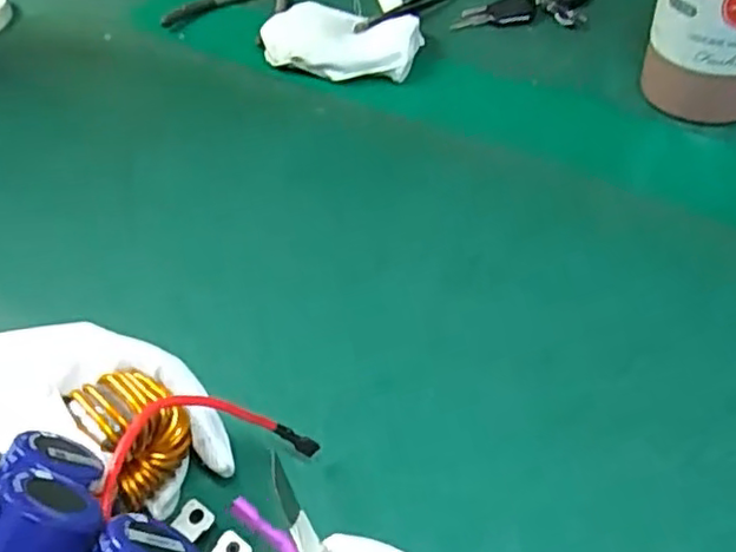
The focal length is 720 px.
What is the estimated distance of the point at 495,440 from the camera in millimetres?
342

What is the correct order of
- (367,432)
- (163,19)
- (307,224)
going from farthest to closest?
(163,19), (307,224), (367,432)

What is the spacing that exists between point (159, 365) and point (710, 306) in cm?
29.1

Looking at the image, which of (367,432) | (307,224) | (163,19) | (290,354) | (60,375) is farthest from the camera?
(163,19)

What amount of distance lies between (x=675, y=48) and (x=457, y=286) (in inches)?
9.34

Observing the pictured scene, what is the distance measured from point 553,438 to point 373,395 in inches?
3.59

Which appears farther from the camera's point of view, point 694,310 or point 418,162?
point 418,162

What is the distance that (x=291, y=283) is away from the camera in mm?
427

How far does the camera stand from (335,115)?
0.538 metres

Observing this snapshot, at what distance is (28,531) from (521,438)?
221 mm

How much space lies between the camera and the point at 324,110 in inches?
21.48

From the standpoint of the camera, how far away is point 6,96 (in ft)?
1.974

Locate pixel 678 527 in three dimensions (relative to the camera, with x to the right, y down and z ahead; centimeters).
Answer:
(13.4, 10.9, 30.6)

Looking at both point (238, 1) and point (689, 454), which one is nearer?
point (689, 454)

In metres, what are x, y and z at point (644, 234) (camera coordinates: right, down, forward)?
(0.166, -0.025, 0.428)

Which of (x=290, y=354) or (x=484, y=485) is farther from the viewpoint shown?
(x=290, y=354)

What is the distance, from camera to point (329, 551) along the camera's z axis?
240mm

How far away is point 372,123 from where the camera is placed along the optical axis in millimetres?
516

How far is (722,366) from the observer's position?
363 millimetres

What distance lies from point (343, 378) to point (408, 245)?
0.093m

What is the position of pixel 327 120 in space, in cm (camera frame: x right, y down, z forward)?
(-3.0, -11.5, 53.4)

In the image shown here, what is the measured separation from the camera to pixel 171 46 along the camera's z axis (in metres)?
0.619

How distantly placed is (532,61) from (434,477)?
37.9cm
